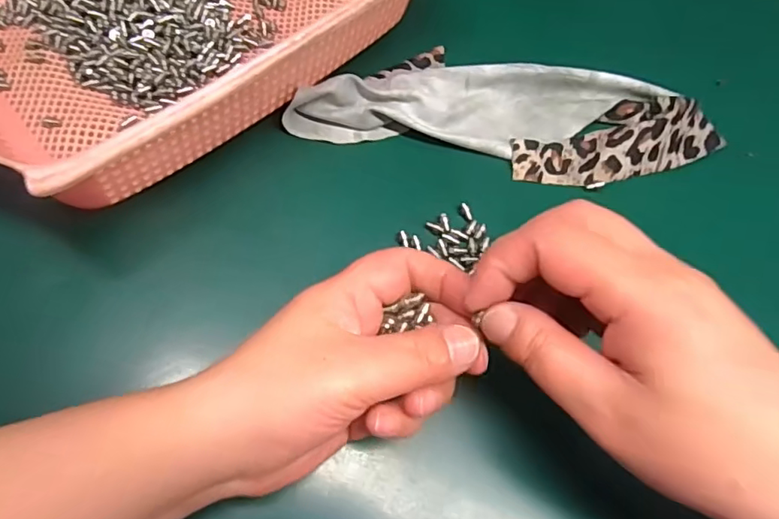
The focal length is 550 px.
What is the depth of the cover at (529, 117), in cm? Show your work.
Edge pixels: (301, 90), (721, 147)
True size ≈ 25.0 cm
Size in the image = √((721 - 301)² + (147 - 90)²) = 424 px
Distance from the camera = focal length × true size / size in the image = 550 × 25.0 / 424 = 32.4 cm
